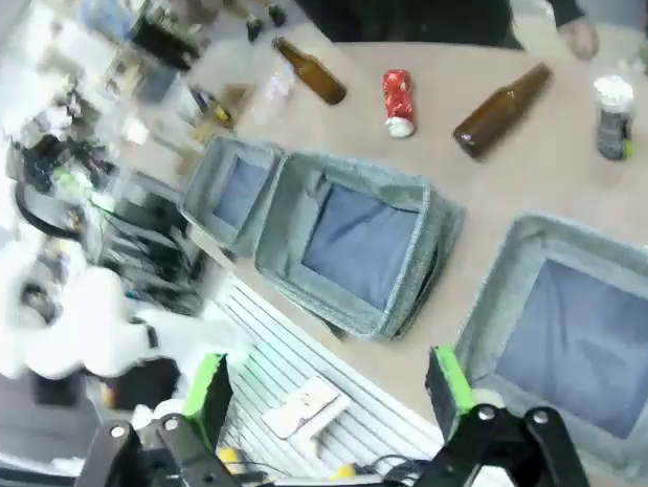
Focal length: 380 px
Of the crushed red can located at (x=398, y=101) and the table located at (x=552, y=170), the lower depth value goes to the table.
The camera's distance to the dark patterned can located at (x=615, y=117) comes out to 31.2 cm.
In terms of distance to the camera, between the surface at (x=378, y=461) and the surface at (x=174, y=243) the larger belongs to the surface at (x=174, y=243).
